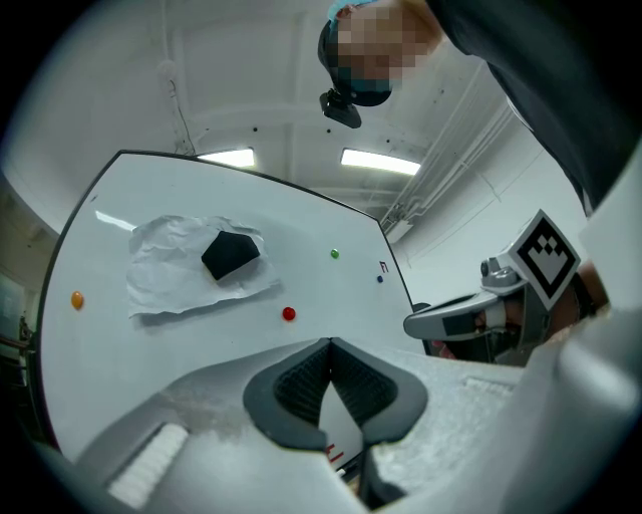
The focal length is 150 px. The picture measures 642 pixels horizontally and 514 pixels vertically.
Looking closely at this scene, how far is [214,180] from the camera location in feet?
1.162

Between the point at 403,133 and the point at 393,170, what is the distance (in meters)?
1.096

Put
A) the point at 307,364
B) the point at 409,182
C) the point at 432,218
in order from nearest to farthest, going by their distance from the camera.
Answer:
the point at 307,364, the point at 409,182, the point at 432,218

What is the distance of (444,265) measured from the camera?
267.4 cm

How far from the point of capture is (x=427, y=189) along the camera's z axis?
262.5cm

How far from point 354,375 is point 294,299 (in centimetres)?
28.3

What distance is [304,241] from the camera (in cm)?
45.0

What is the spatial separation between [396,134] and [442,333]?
3.155 metres

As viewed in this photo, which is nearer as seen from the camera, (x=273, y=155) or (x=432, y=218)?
(x=273, y=155)

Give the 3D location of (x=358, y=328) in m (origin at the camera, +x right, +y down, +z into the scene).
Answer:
(0.102, 0.199, 0.409)

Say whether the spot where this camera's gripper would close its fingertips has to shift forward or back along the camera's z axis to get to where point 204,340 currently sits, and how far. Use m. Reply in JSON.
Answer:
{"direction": "forward", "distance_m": 0.093}

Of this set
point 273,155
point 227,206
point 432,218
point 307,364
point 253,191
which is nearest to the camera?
point 307,364

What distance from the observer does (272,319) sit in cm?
29.3

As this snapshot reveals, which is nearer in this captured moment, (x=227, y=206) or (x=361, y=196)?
(x=227, y=206)

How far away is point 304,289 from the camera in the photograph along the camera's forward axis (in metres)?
0.374

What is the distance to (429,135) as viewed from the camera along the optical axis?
197.6 cm

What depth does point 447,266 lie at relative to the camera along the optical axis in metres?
2.604

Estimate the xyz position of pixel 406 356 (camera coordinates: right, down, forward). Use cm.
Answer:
(4.6, 5.3, 6.8)

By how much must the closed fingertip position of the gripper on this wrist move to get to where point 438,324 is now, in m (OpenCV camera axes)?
(0.105, 0.010, 0.009)

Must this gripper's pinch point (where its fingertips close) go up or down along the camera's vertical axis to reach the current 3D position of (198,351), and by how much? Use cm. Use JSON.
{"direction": "down", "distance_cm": 10.2}

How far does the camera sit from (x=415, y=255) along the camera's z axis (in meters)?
3.426

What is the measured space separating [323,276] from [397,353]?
359 mm

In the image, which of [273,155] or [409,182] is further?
[409,182]

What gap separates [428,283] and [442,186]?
6.954 feet

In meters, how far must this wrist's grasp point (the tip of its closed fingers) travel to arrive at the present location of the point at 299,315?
0.243

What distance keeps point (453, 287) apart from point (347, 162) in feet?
9.960

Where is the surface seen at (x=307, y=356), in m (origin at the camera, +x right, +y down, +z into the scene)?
(-0.009, 0.056, 0.078)
